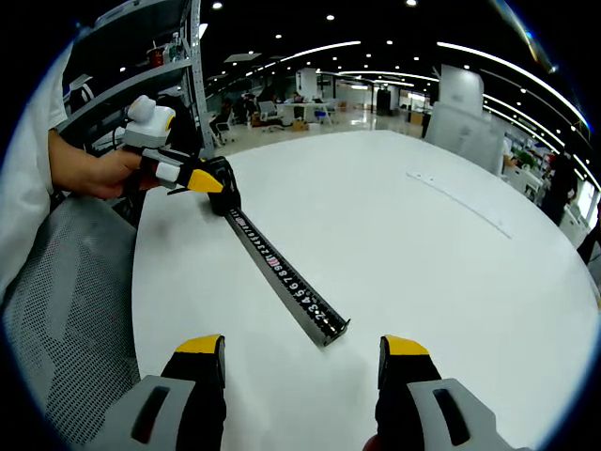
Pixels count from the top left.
The camera is separated from the point at (324, 325) by 15.0 centimetres.
From the viewpoint of this photo, the point at (420, 234) is 23.2 centimetres away.
Measured from the camera, the point at (320, 335) is 14.8 centimetres away.
Going straight from the point at (420, 234) to the point at (363, 267) covers 10.3 centimetres.
